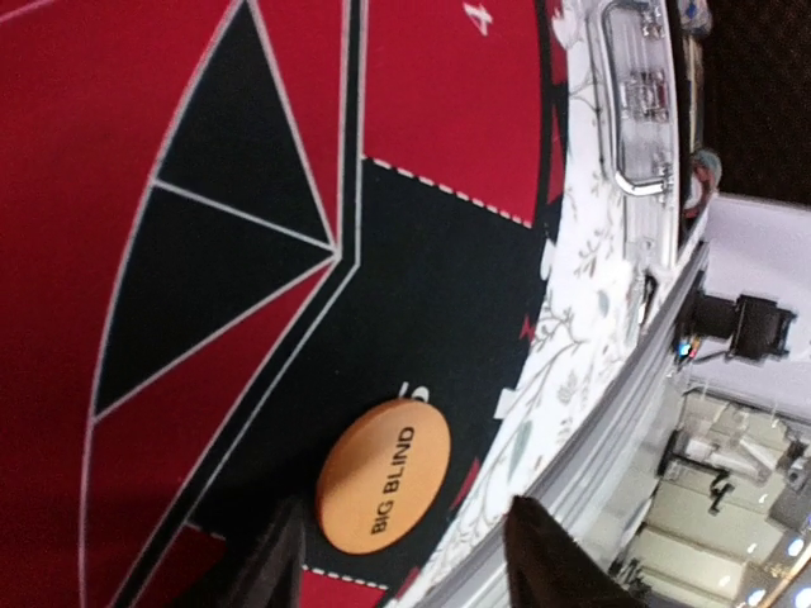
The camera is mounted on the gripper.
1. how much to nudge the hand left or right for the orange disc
Left by 5 mm
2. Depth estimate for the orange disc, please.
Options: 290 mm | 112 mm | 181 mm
112 mm
